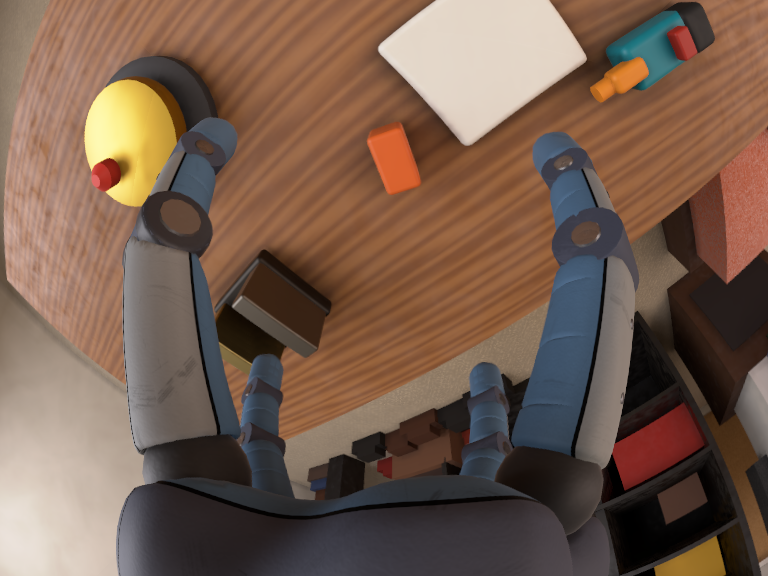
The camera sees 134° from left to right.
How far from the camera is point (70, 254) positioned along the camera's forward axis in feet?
1.08

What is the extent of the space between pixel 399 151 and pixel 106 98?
0.26 m

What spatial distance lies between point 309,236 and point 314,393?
0.27m

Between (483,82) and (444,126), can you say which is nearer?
(483,82)

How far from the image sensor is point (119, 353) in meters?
0.46

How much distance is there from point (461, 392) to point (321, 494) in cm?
146.3

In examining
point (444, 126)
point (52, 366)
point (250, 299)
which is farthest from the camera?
point (52, 366)

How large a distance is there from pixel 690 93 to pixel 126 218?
0.65 meters

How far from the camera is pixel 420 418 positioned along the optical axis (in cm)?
177.5

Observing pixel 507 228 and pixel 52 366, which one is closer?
pixel 507 228

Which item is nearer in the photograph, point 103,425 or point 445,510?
point 445,510

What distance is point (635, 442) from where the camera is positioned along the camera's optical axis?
1.03m

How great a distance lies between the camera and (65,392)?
149.3 cm

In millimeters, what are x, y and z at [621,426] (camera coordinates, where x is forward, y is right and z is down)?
(1105, 1059, 617)

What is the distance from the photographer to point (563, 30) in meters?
0.17

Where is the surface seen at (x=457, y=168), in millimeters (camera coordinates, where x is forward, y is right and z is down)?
(272, 65, -105)

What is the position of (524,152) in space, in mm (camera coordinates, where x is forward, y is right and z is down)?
(258, 126, -121)

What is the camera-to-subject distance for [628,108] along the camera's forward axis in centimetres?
21.8

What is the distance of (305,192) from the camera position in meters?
0.29

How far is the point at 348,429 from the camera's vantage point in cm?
193.5

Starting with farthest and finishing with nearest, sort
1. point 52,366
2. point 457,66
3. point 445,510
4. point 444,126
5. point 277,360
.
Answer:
point 52,366, point 444,126, point 457,66, point 277,360, point 445,510

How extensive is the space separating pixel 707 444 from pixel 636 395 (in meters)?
0.92

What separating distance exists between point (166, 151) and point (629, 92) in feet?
1.37
